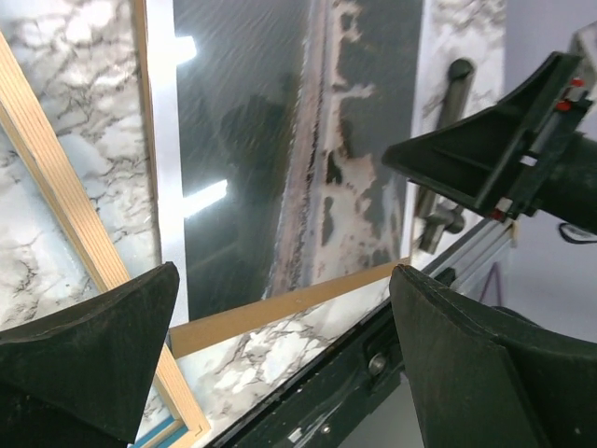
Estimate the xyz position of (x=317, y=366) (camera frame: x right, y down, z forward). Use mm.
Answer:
(18, 151, 400)

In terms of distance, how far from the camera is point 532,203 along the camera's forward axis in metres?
0.26

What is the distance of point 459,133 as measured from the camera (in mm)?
248

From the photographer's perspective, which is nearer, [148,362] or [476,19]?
[148,362]

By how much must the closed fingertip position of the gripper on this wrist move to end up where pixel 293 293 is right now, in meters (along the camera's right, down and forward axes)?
(-0.001, 0.042, 0.192)

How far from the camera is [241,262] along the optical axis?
0.30 metres

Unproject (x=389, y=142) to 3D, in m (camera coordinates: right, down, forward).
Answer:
(0.093, -0.091, 0.385)

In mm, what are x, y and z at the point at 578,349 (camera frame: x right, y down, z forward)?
(49, 21, 63)

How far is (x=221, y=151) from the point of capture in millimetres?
267

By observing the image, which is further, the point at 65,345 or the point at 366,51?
the point at 366,51

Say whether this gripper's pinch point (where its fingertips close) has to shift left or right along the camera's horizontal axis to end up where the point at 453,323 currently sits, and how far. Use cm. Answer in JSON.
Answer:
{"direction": "right", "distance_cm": 4.4}

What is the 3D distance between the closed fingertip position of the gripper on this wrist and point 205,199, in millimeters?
140

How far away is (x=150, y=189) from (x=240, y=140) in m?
0.07

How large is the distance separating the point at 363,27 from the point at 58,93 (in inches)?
10.05

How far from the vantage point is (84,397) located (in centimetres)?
8.3

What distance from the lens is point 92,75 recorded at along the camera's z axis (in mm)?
211

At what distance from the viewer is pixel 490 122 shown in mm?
239

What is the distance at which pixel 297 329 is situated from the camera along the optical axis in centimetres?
36.2

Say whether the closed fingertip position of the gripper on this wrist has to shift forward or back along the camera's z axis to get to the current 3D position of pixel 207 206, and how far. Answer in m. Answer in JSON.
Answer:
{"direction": "forward", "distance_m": 0.120}

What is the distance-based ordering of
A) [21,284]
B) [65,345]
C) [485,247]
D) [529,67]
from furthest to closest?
[485,247], [529,67], [21,284], [65,345]

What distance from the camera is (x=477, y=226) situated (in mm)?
566

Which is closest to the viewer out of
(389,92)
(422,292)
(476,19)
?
(422,292)

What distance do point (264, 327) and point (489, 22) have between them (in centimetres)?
47.5

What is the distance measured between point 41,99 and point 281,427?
0.35 metres

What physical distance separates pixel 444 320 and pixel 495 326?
14 mm

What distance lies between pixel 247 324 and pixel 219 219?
9.8 cm

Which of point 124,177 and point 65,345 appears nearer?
point 65,345
